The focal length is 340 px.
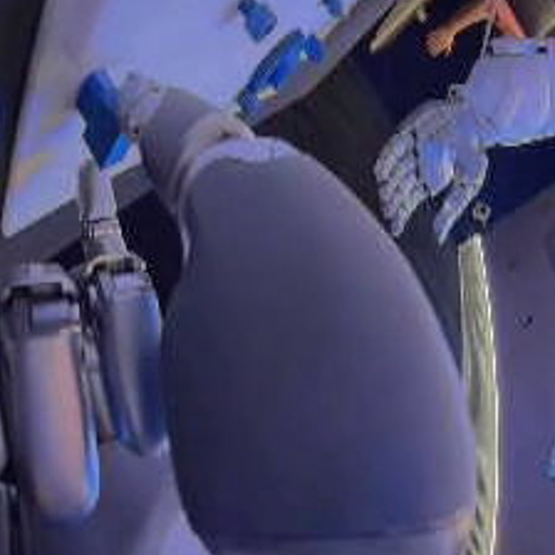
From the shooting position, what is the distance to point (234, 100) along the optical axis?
0.925 ft

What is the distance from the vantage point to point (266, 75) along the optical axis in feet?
0.857

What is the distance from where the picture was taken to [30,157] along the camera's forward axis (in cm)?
10.4

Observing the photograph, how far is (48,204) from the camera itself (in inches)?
6.18

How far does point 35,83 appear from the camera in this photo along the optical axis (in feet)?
0.247

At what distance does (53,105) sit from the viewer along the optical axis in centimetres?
9.1

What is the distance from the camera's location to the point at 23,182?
115 mm

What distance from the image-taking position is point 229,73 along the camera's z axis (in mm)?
206
